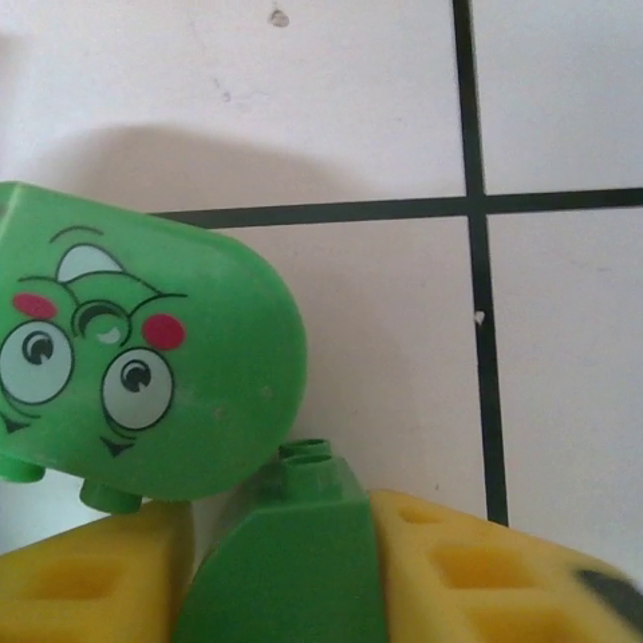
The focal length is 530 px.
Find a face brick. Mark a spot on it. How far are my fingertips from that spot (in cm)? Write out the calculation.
Where the fingertips would meet: pixel (273, 522), depth ≈ 9.3 cm
Face brick: pixel (89, 342), depth ≈ 7.4 cm
Forward = object depth - fingertip depth = 7.4 - 9.3 = -1.9 cm
Right of the fingertips ≈ -2.6 cm
Down from the fingertips ≈ -3.2 cm
Total distance = √(forward² + right² + down²) = √((-1.9)² + (-2.6)² + (-3.2)²) = 4.5 cm
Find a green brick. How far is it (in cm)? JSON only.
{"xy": [290, 529], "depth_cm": 7.4}
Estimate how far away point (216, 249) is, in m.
0.07
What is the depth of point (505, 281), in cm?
10.3
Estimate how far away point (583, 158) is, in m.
0.10
